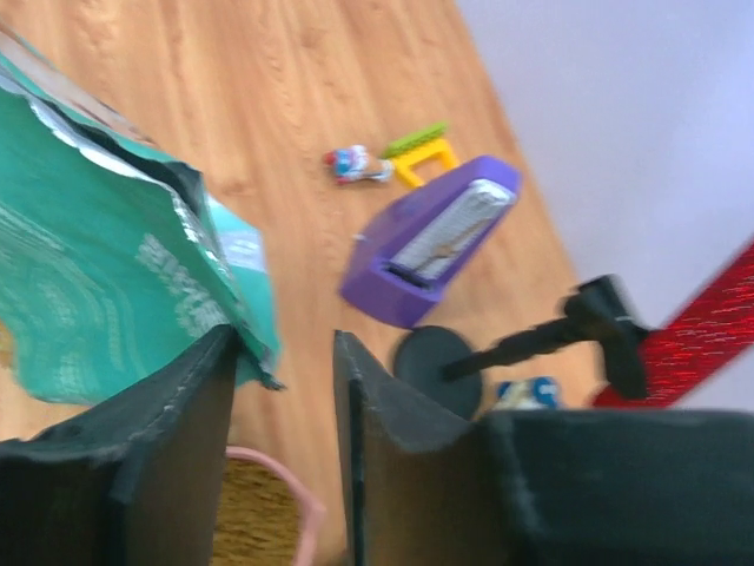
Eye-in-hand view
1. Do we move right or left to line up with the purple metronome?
right
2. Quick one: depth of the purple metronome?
45.2 cm
